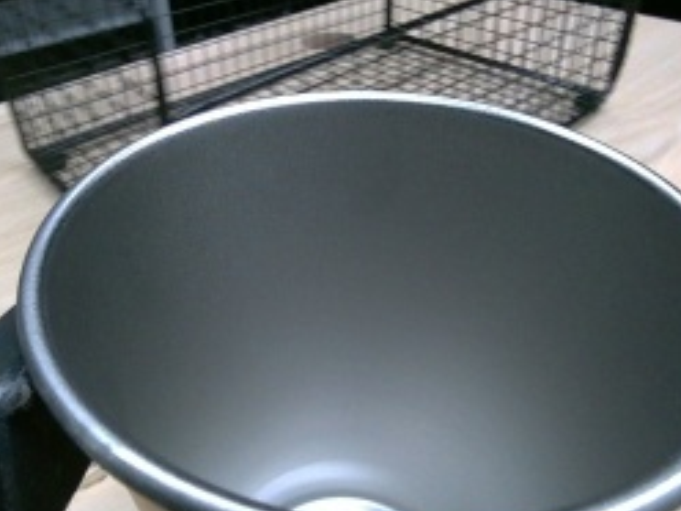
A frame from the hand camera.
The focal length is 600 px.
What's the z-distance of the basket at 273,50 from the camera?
0.518 meters.
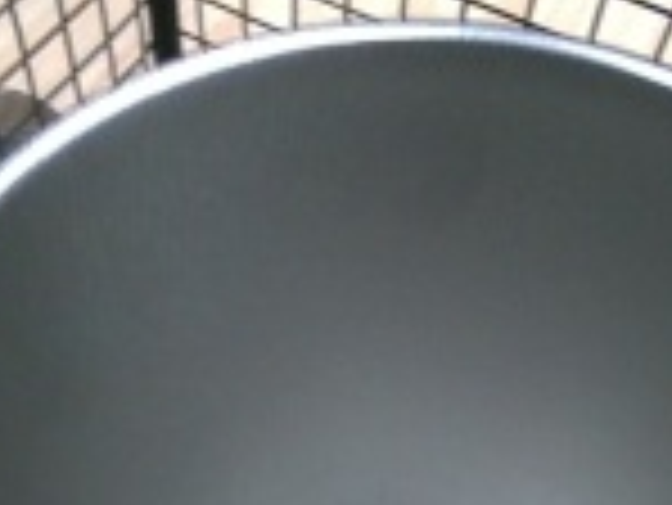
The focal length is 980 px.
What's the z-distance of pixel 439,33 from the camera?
0.081 meters.
